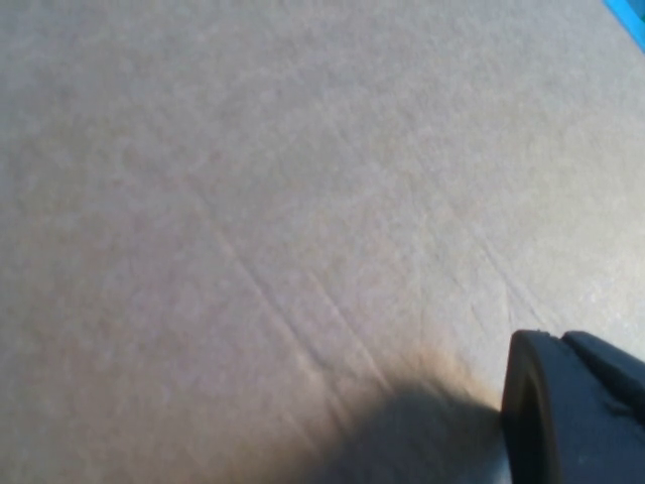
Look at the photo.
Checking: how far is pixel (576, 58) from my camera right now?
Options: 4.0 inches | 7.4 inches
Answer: 7.4 inches
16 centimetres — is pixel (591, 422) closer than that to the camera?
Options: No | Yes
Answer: Yes
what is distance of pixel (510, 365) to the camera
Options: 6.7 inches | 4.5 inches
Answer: 4.5 inches
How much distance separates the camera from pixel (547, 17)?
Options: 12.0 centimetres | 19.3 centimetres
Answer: 19.3 centimetres
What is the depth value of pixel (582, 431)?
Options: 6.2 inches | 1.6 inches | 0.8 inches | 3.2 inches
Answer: 3.2 inches
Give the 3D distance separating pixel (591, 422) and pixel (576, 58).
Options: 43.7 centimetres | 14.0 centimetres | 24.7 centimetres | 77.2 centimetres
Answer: 14.0 centimetres
